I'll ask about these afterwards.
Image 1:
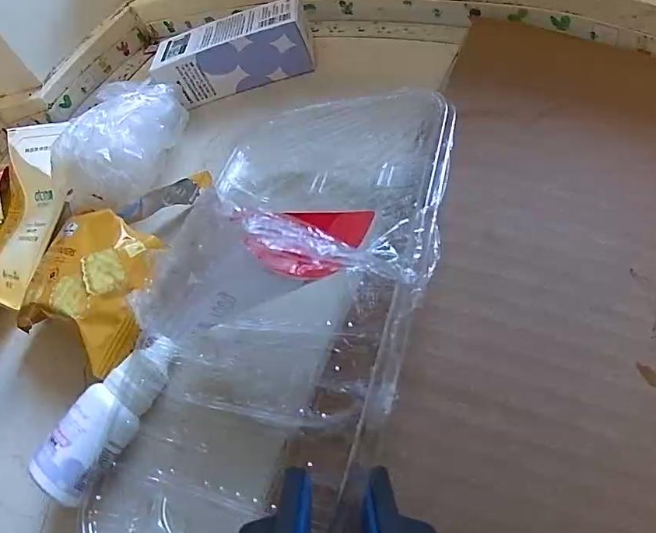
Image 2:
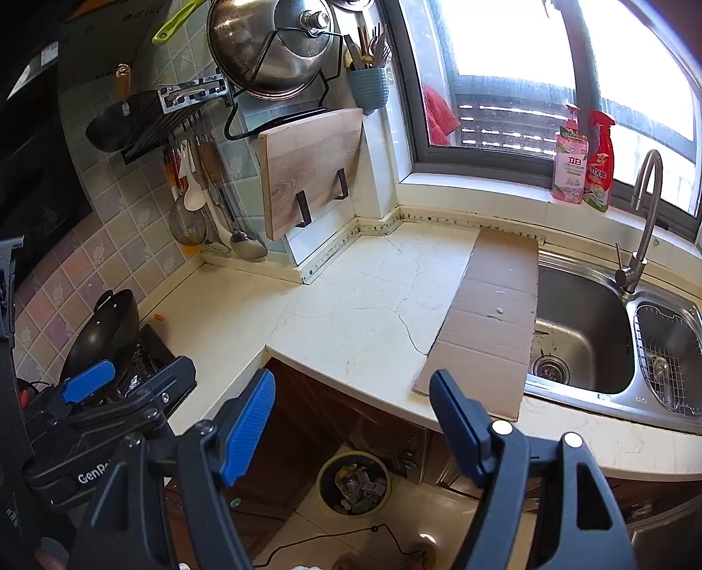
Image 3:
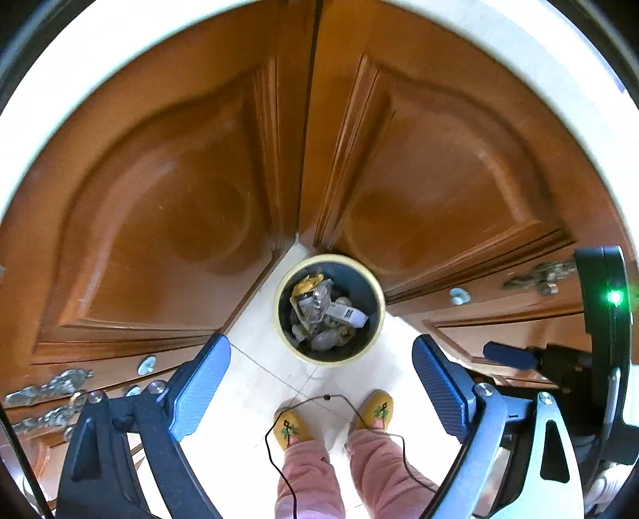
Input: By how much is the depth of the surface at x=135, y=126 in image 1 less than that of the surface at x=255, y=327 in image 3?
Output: 51.3 centimeters
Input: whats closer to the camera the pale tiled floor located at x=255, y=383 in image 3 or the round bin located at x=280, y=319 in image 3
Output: The round bin
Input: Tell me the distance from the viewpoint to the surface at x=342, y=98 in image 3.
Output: Roughly 21.2 centimeters
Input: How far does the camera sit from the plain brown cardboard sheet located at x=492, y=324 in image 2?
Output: Roughly 42.3 centimeters
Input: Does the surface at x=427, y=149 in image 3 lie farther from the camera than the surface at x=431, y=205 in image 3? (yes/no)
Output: No
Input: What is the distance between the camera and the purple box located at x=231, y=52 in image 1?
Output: Roughly 23.4 centimeters
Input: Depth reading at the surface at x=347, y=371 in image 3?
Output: Roughly 71.5 centimeters
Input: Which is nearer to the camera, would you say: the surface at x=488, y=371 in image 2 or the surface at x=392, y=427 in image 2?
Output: The surface at x=488, y=371 in image 2
